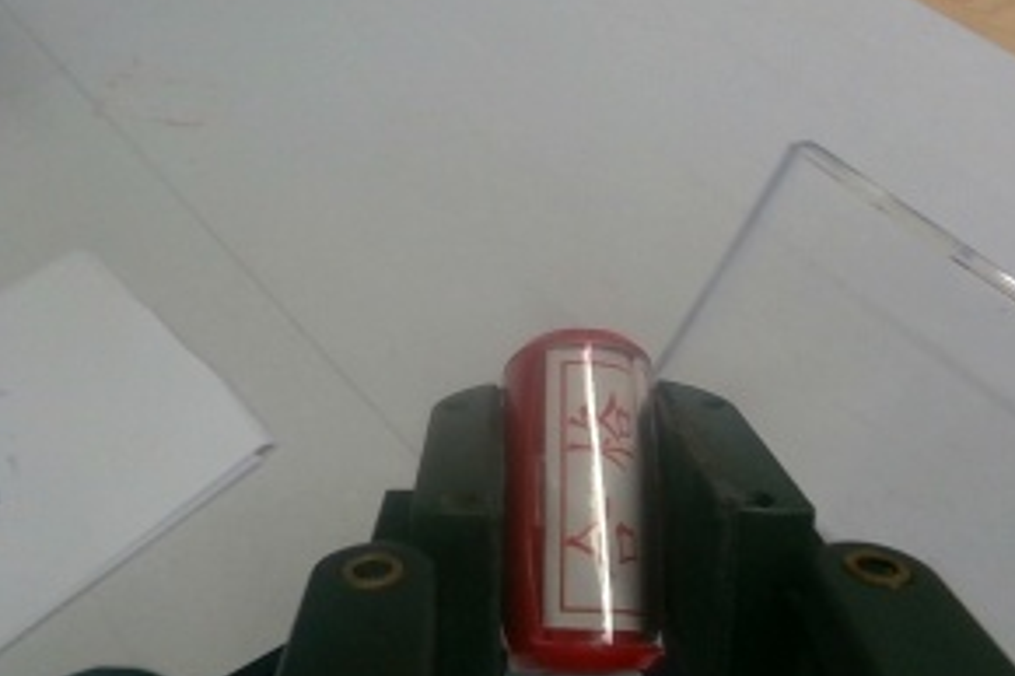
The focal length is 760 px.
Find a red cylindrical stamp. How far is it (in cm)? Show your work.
Location: (579, 555)
Endpoints: (571, 330), (584, 673)
Size in pixels = √((584 - 571)² + (673 - 330)²) = 343 px
Actual size ≈ 4.2 cm
Depth = focal length × actual size / size in pixels = 760 × 4.2 / 343 = 9.3 cm
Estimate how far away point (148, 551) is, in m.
0.209
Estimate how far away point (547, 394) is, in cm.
9.6
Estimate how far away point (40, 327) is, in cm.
24.2
